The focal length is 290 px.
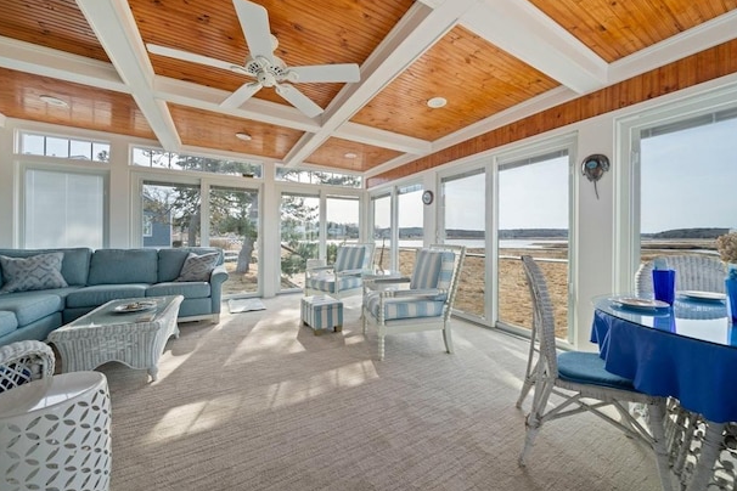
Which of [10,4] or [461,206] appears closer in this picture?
[10,4]

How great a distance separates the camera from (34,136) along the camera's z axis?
153 inches

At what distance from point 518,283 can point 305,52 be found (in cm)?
326

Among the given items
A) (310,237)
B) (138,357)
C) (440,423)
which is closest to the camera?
(440,423)

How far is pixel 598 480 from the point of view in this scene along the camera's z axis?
4.35 ft

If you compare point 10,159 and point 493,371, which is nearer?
point 493,371

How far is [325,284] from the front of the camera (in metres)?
4.10

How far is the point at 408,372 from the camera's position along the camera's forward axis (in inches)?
92.4

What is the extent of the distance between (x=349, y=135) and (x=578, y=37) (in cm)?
244

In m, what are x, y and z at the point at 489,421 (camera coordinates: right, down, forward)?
(0.72, 1.05, 1.74)

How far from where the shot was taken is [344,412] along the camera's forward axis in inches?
71.2

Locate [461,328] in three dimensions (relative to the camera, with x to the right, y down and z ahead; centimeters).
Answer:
(114, 102, 354)

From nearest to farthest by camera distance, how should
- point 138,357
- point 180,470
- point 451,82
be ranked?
point 180,470 < point 138,357 < point 451,82

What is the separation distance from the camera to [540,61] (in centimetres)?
210

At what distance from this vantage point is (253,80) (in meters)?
2.47

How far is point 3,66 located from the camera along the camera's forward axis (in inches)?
90.5

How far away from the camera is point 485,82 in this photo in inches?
105

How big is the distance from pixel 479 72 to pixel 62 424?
331 cm

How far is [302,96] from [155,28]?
1082 mm

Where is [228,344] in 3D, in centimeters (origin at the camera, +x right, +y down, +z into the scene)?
(-142, 100, 293)

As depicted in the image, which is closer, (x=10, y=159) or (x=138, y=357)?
(x=138, y=357)

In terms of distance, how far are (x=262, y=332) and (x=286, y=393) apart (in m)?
1.45

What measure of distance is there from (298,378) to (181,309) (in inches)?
79.9
